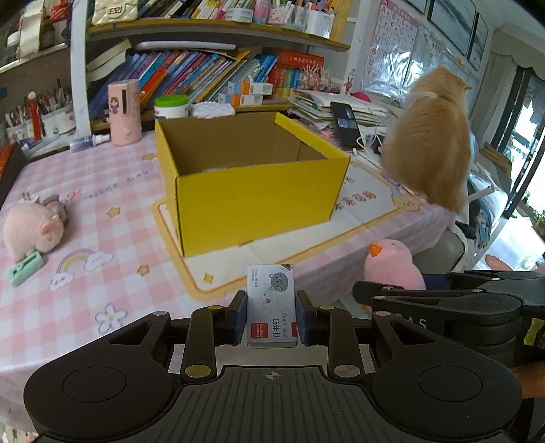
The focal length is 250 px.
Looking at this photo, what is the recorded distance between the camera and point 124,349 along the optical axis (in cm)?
6.3

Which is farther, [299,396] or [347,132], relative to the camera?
[347,132]

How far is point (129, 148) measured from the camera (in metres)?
0.54

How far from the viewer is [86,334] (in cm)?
20.9

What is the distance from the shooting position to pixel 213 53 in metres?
0.65

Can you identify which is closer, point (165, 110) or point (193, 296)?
point (193, 296)

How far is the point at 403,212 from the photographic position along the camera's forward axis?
1.642 feet

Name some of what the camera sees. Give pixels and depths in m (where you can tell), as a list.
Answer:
- small grey staple box (271, 305): 0.139 m
- mint green correction tape (26, 271)
- open yellow cardboard box (252, 184): 0.292 m
- orange cat (433, 150): 0.501 m
- pink plush pig (32, 232)
- phone (346, 124): 0.686 m

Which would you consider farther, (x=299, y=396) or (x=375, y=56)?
(x=375, y=56)

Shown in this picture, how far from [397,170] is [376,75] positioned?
1.18 meters

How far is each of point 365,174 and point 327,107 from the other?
0.27m

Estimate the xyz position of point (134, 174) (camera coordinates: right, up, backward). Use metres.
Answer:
(-0.279, 0.121, -0.448)

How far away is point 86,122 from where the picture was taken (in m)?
0.50

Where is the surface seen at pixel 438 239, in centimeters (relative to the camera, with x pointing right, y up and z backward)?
(54.9, -1.4, -72.6)

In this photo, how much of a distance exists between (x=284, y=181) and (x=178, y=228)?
0.459ft

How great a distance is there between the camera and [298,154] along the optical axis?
44.9 centimetres

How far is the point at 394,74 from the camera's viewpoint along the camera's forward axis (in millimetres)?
1386

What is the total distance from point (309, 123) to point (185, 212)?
2.297 ft
